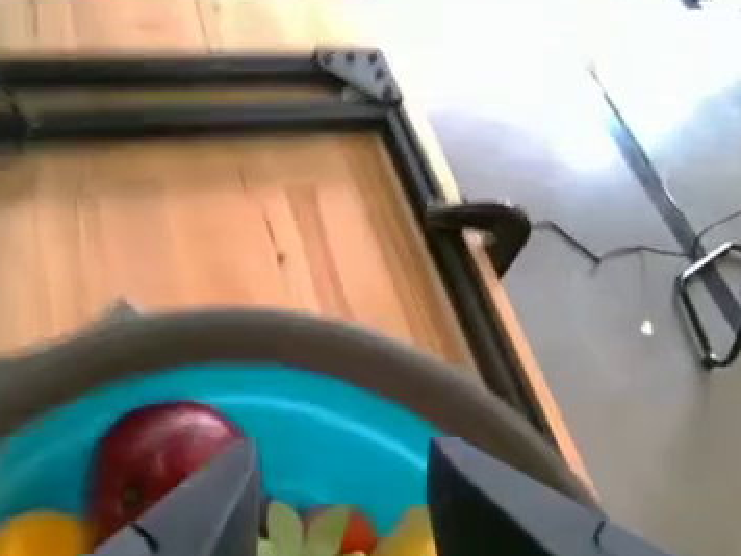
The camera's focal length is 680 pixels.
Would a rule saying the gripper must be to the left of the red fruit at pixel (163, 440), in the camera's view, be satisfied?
no
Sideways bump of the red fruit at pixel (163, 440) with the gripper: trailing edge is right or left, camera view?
right
